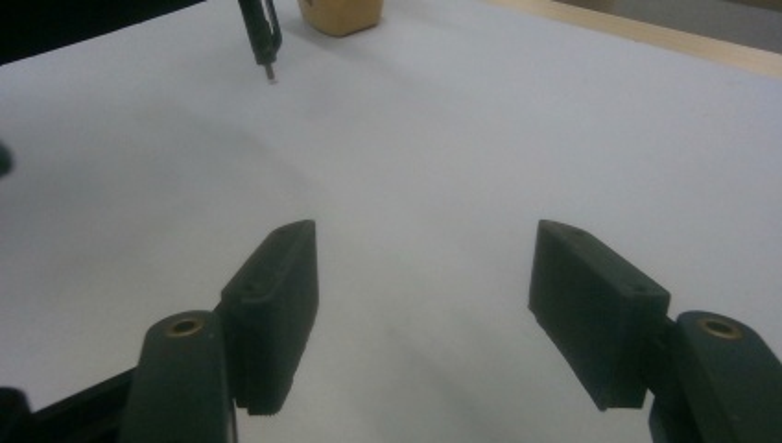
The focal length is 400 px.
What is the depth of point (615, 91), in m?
0.28
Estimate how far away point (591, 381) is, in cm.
7.8
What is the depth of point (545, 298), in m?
0.09
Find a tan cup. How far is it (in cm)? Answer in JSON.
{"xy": [329, 21], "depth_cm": 34.8}
